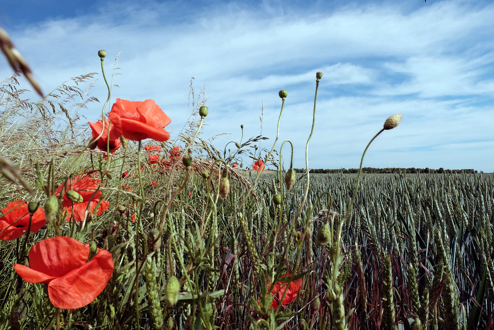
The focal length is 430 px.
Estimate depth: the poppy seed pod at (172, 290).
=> Approx. 282 mm
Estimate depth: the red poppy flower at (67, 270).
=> Approx. 333 mm
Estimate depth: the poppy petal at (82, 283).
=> Approx. 318 mm
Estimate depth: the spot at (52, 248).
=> Approx. 324 mm
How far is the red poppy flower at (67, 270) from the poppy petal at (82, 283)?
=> Approx. 24 mm
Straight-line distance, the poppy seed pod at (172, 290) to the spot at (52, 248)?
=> Approx. 109 mm
